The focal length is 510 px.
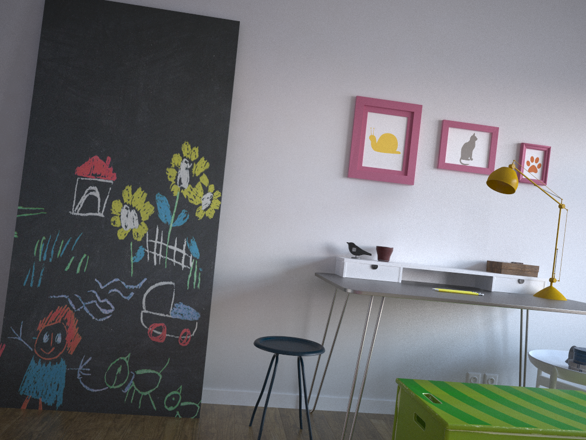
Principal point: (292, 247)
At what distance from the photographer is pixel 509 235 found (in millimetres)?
2892

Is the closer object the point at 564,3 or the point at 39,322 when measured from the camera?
the point at 39,322

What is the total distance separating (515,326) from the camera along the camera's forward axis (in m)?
2.92

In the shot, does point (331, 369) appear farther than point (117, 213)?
Yes

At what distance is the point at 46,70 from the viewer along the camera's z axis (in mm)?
2480

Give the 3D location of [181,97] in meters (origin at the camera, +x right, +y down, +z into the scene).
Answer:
(-0.56, -0.76, 2.56)

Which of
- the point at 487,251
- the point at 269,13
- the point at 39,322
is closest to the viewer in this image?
the point at 39,322

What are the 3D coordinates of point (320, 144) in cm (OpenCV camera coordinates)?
(15, -56, 274)

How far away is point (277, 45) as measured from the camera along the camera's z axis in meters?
2.69

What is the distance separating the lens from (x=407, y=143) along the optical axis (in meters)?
2.78

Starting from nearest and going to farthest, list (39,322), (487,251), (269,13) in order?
(39,322) < (269,13) < (487,251)

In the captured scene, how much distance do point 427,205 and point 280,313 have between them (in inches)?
39.9

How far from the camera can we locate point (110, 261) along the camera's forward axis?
247cm

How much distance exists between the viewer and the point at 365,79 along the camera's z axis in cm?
275

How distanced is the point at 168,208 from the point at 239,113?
631 millimetres

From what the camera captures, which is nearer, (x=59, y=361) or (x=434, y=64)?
(x=59, y=361)

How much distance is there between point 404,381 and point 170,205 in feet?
4.56

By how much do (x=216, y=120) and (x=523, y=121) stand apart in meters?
1.73

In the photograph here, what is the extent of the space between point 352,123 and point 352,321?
42.6 inches

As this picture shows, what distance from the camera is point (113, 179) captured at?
249 cm

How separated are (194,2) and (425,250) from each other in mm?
1802

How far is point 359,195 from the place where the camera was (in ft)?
9.10

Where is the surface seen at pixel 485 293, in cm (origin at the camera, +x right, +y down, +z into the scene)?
(94, 22, 247)
